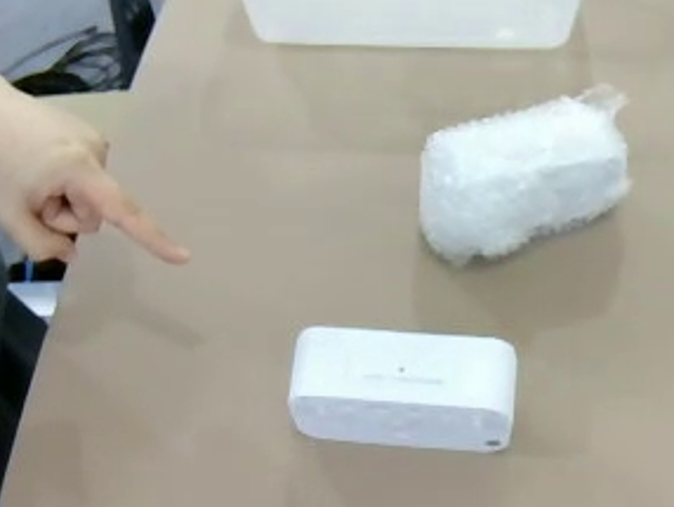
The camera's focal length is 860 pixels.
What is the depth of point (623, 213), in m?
0.646
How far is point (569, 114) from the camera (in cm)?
59.1
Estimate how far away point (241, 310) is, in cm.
61.4
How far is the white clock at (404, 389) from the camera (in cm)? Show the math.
Physical size: about 13.1 cm
Opposite edges: (291, 382), (515, 397)
Size in pixels = sqrt((515 - 291)^2 + (397 - 382)^2) = 225 px
Distance = focal length * physical size / size in pixels = 860 * 13.1 / 225 = 50.1 cm
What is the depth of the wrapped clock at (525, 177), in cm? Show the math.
Physical size: about 15.4 cm
Opposite edges: (420, 207), (626, 150)
Size in pixels = sqrt((626 - 420)^2 + (207 - 150)^2) = 214 px
Distance = focal length * physical size / size in pixels = 860 * 15.4 / 214 = 61.9 cm
